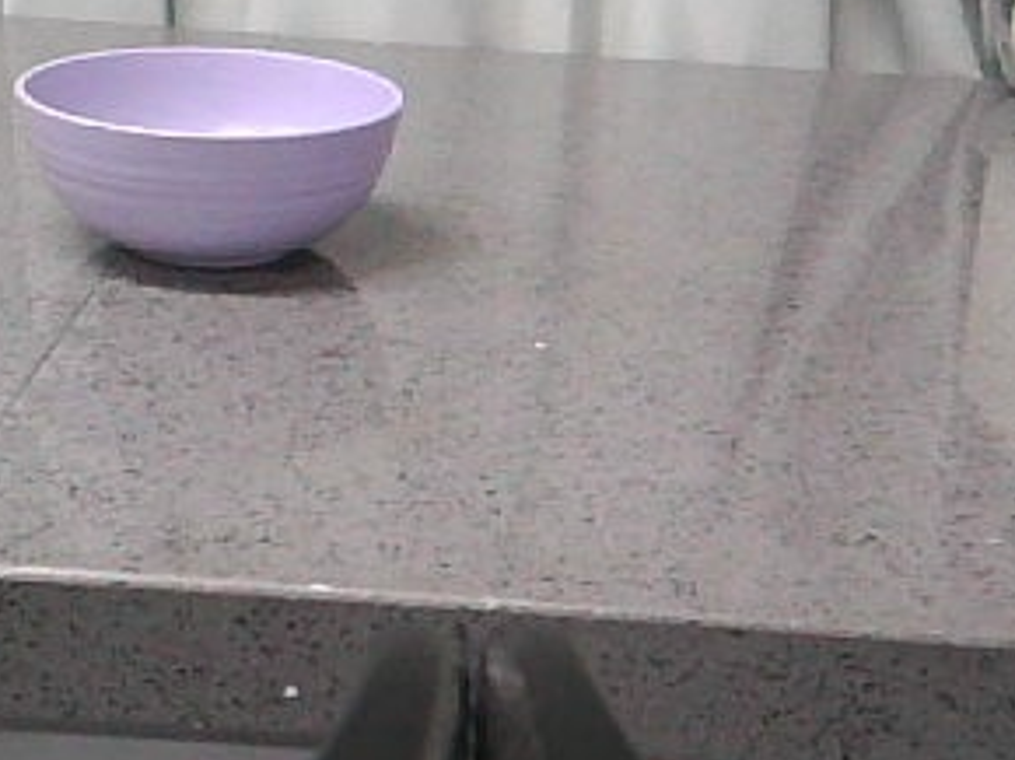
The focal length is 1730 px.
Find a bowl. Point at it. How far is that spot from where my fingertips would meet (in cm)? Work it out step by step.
Where the fingertips would meet: at (480, 755), depth ~ 12.0 cm
Bowl: at (194, 152), depth ~ 55.0 cm
Ahead = object depth - fingertip depth = 55.0 - 12.0 = 43.0 cm
Right of the fingertips ~ -9.0 cm
Down from the fingertips ~ -8.4 cm
Straight-line distance = sqrt(ahead**2 + right**2 + down**2) = sqrt(43.0**2 + (-9.0)**2 + (-8.4)**2) = 44.7 cm
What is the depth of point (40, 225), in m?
0.636
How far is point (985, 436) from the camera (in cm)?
50.7
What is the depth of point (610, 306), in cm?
59.5
